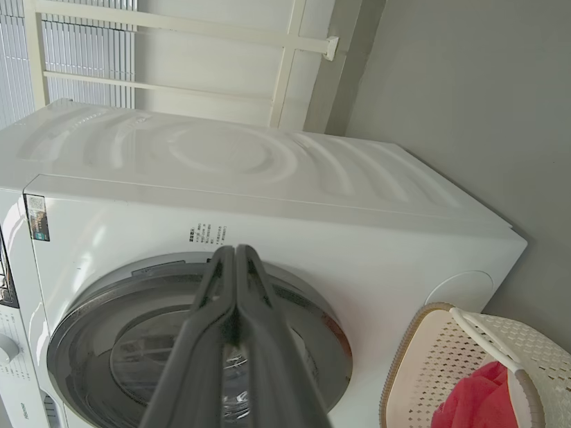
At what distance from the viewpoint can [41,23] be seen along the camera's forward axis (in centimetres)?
107.7

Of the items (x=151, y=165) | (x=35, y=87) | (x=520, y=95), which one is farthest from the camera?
(x=35, y=87)

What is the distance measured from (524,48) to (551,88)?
0.323ft

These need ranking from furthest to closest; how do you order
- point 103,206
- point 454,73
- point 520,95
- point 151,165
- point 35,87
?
point 35,87 → point 454,73 → point 520,95 → point 151,165 → point 103,206

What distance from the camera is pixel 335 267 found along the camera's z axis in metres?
0.491

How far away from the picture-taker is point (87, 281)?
43.1cm

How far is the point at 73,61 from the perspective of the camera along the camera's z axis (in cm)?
120.5

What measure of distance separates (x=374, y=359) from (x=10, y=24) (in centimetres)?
163.7

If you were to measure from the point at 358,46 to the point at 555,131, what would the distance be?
73.6 cm

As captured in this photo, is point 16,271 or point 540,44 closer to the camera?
point 16,271

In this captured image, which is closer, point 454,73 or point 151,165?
point 151,165

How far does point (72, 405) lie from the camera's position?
494 millimetres

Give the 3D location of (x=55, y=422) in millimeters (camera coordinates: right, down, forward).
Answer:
(-460, 422, 595)

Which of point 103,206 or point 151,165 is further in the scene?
point 151,165

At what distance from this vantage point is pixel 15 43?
117.9cm

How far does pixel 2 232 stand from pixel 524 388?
622 millimetres

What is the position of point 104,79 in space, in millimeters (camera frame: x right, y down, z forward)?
(-694, -523, 1239)

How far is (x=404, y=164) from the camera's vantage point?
805 millimetres

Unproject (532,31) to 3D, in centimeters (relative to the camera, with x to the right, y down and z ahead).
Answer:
(39.1, -29.1, 61.2)

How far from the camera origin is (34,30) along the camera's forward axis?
106.7cm

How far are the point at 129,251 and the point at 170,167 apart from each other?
0.153 m

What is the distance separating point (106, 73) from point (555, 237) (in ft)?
4.628

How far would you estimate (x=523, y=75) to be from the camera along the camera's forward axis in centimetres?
62.1
